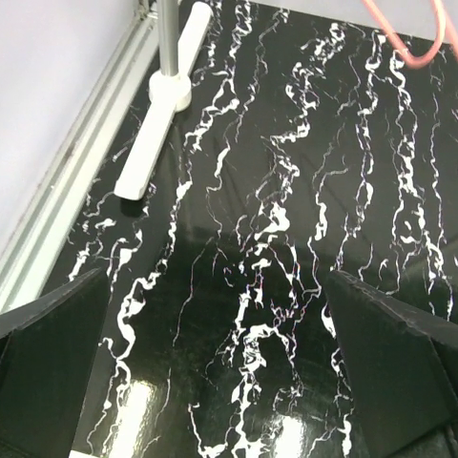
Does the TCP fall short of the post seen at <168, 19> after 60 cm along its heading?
No.

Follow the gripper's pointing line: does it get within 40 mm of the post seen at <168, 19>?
No.

